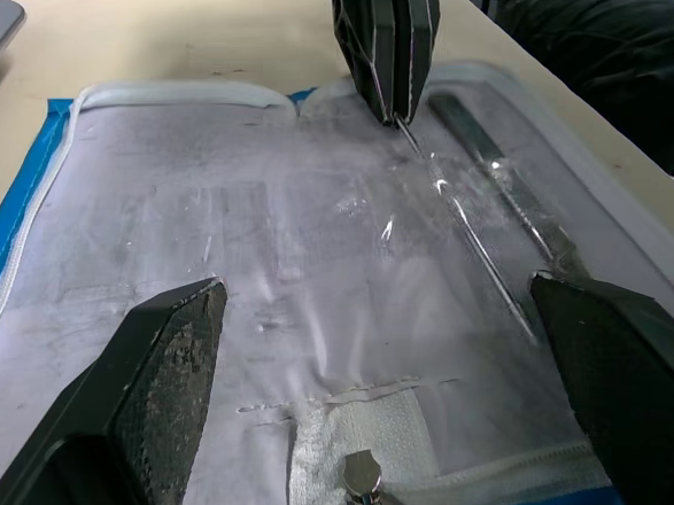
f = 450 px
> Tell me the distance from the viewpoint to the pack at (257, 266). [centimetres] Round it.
13 cm
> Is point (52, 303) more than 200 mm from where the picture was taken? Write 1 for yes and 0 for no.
0
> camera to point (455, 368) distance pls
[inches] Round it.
4 in
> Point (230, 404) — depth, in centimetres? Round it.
10 cm
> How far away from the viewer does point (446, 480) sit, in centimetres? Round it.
9 cm
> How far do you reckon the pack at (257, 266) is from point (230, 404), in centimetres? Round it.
4 cm
